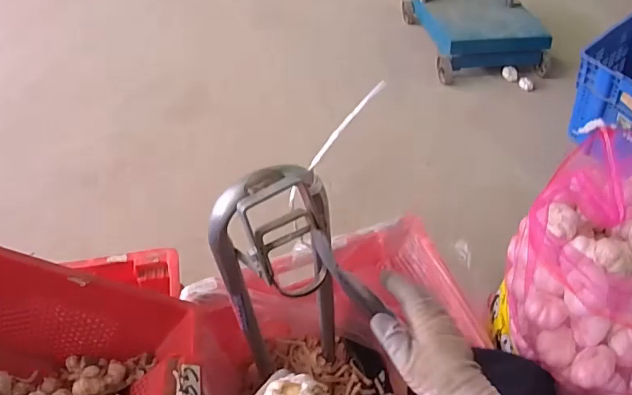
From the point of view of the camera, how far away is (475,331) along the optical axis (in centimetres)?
72.4

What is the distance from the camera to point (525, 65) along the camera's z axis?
1834 millimetres

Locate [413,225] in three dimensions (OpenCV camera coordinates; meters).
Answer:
(0.173, 0.047, 0.861)

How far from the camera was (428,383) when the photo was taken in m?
0.426

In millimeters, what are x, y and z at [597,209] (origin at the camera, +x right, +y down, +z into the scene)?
(367, 11, 561)

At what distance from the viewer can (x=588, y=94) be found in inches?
54.69

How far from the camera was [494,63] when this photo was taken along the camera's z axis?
1.764m

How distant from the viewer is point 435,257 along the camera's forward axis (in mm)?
826

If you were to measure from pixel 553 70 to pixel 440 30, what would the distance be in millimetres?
527

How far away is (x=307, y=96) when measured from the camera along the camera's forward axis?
1760 millimetres

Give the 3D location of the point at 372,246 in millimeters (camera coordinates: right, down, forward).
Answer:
(98, 83, 845)

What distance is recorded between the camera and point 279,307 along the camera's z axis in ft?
2.723

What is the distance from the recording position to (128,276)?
821 millimetres
